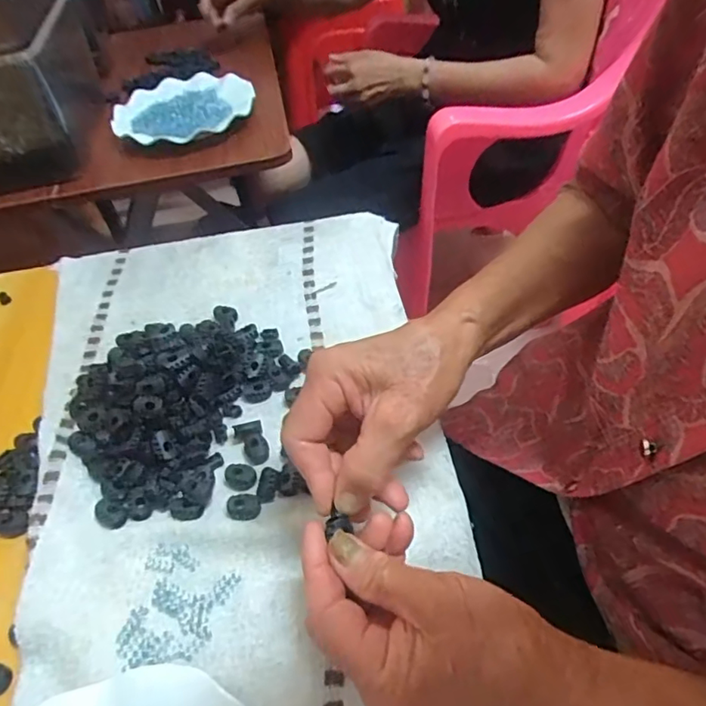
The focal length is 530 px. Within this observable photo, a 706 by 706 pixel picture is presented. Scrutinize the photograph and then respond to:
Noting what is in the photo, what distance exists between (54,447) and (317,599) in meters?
0.243

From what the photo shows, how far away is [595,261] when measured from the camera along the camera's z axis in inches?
14.31

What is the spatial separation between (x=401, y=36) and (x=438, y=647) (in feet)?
4.042

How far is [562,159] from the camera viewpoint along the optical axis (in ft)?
2.934

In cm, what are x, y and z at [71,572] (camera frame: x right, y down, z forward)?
(-17.7, 13.8, 33.4)

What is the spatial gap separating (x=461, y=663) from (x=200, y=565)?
18.5 centimetres

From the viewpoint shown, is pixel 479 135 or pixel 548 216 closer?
pixel 548 216

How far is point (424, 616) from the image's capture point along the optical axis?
0.240 m

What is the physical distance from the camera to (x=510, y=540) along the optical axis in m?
0.483

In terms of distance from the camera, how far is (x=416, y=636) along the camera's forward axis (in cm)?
23.7

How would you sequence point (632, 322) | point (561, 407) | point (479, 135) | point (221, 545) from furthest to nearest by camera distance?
point (479, 135) → point (561, 407) → point (221, 545) → point (632, 322)

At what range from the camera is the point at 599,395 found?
318 mm

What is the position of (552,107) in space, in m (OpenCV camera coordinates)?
(0.272, -0.334, 0.720)

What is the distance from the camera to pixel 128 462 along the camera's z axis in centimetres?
37.2

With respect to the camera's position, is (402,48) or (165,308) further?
(402,48)

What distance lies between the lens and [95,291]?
1.741ft

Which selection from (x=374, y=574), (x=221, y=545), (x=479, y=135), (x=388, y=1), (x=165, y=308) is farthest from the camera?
(x=388, y=1)

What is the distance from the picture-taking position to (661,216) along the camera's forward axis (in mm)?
268

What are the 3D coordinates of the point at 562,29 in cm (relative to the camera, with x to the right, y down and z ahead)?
(28.5, -44.0, 72.0)

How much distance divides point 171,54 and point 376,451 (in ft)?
2.729

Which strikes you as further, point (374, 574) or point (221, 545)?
point (221, 545)

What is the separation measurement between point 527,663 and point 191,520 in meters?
0.226

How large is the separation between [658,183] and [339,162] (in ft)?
2.165
